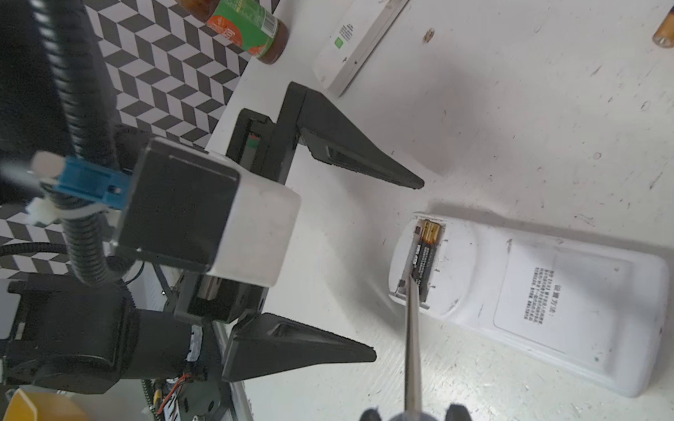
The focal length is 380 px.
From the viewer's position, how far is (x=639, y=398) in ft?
0.443

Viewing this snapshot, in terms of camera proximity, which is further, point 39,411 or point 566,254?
point 39,411

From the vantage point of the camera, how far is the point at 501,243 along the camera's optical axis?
0.187 metres

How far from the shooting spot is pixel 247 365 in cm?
19.5

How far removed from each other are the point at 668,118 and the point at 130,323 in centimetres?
43.2

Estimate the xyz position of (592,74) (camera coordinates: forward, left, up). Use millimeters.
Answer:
(187, -140, 70)

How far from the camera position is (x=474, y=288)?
0.192 meters

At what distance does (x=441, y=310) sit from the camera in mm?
203

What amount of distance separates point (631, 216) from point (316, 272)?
0.746ft

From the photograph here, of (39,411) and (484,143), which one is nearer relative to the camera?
(484,143)

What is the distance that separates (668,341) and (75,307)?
403 millimetres

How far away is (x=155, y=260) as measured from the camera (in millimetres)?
119

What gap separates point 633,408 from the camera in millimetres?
136

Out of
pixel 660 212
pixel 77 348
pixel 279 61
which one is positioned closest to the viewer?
pixel 660 212

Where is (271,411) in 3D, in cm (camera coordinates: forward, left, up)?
(31.4, 4.9, -15.3)

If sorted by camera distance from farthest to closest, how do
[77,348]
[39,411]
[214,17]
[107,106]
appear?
[39,411], [214,17], [77,348], [107,106]

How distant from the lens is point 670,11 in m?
0.165

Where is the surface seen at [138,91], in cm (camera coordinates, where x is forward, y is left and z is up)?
(61.7, 28.3, 16.3)

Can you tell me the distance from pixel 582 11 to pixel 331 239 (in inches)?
8.99

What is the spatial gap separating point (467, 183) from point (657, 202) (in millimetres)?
101

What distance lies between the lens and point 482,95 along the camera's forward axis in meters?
0.240

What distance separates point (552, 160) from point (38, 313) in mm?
384
